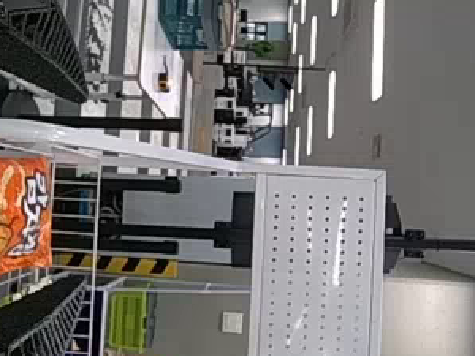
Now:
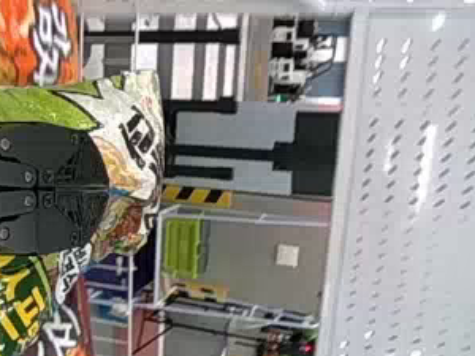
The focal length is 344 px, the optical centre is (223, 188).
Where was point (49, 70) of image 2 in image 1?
[33, 222]
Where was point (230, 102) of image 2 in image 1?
[174, 182]
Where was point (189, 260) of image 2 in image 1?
[135, 334]
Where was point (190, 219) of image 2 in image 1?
[136, 292]
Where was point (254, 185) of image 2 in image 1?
[197, 258]
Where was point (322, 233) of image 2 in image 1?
hidden
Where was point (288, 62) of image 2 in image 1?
[230, 128]
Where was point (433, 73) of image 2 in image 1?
[310, 215]
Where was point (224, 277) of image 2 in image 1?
[171, 349]
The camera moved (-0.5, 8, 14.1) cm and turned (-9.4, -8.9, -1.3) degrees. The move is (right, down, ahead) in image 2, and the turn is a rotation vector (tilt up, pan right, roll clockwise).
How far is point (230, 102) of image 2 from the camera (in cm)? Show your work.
Match in image 1: (174, 182)
Lens distortion: small
Corrected for the turn = (174, 182) rotated by (9.4, 8.9, 1.3) degrees = (228, 125)
Shift in y = 125 - 102 = 23 px
Pixels from centre = 125 - 188 = -63 px
Depth = (focal length * move down - pixels from centre * move ahead) / shift = (344 * 8 - (-63) * 14.1) / 23 = (2752 - (-888.3)) / 23 = 3640.3 / 23 = 158.3 cm
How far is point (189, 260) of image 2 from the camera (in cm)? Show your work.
Match in image 1: (135, 334)
Lens distortion: small
Corrected for the turn = (135, 334) rotated by (9.4, 8.9, 1.3) degrees = (191, 267)
Shift in y = 267 - 260 = 7 px, too small to triangulate
Depth: about 190.7 cm
